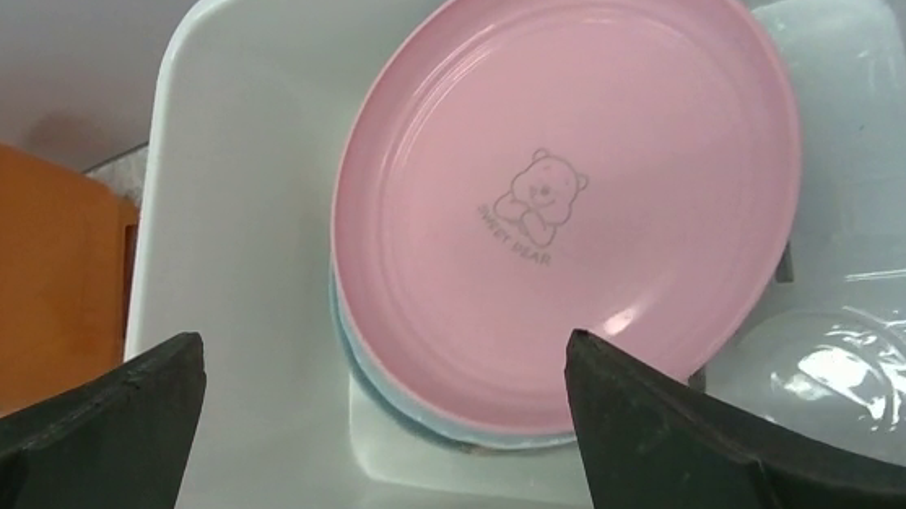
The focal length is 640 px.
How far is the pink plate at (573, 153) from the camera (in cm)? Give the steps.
Actual size ≈ 19.5 cm
Edges: (340, 287), (789, 87)
Size in the image = √((789 − 340)² + (287 − 87)²) = 492 px
Depth = focal length × actual size / size in the image = 640 × 19.5 / 492 = 25.4 cm
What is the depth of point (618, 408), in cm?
11.5
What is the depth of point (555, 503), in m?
0.318
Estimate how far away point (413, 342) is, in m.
0.286
